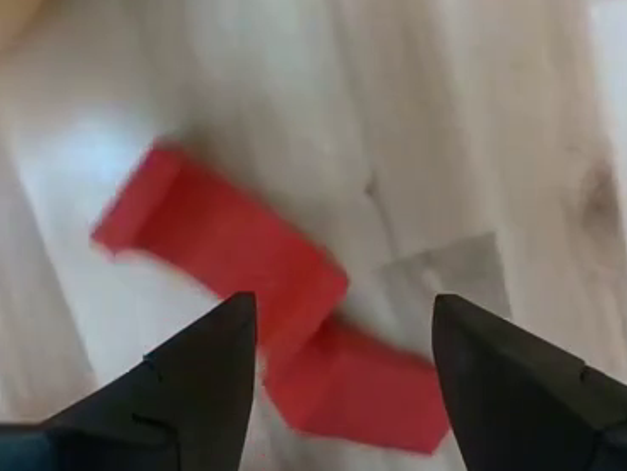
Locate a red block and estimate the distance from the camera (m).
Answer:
(259,276), 0.156 m

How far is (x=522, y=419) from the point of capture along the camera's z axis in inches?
2.79

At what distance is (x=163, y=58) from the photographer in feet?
0.492

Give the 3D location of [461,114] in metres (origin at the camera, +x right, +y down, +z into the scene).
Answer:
(0.046, -0.037, 0.171)

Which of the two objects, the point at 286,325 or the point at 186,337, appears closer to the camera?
the point at 186,337

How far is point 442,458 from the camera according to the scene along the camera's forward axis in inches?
7.75

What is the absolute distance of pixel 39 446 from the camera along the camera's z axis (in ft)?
0.115

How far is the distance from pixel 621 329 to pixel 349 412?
0.356ft

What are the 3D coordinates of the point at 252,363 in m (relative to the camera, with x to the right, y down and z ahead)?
(-0.010, 0.021, 0.091)

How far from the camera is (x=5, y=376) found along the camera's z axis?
16.0 centimetres

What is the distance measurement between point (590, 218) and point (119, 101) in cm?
15.5

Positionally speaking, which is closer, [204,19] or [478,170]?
[204,19]

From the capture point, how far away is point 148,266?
0.516 feet

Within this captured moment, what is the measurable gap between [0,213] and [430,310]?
0.134 m

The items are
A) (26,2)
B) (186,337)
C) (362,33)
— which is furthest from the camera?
(362,33)

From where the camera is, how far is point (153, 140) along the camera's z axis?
6.06 inches

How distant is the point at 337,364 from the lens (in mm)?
157
